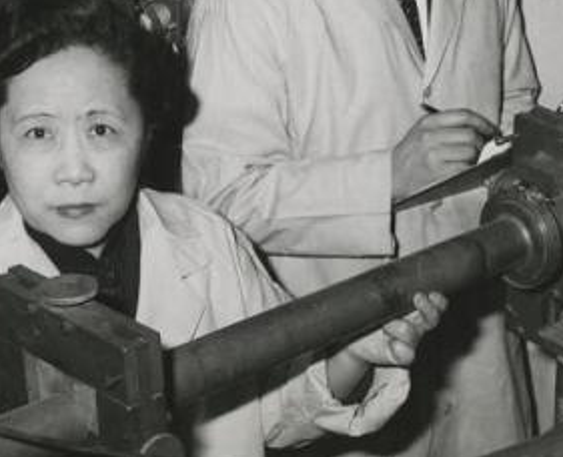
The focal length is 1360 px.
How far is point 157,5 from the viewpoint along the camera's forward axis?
2481 millimetres

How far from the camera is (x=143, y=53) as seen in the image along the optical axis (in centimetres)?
175

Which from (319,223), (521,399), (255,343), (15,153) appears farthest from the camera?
(521,399)

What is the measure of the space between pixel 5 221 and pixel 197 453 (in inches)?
16.0

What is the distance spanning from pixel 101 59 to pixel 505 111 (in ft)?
3.06

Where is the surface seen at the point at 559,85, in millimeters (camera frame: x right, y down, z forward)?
(545, -280, 2631)

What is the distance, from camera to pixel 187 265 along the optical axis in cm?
176

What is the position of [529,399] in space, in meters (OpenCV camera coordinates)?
(0.46, 0.31, 2.50)

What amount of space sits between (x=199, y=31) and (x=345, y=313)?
2.74 ft

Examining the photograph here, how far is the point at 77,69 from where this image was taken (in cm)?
167

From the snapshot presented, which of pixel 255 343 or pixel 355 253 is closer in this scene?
pixel 255 343

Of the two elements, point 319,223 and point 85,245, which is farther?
point 319,223

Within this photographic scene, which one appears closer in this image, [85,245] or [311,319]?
[311,319]

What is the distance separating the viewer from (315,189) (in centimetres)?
200

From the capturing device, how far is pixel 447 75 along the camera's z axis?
2192mm

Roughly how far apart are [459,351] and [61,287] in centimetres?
127

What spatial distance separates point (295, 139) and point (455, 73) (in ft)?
0.96

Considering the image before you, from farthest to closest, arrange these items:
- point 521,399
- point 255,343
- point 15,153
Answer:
point 521,399
point 15,153
point 255,343

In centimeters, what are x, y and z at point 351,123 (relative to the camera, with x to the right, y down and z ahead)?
(11, -17, 214)

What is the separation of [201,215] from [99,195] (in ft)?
0.69

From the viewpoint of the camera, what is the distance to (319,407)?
178 cm

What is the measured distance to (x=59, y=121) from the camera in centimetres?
167

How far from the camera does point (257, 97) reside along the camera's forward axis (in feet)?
6.72
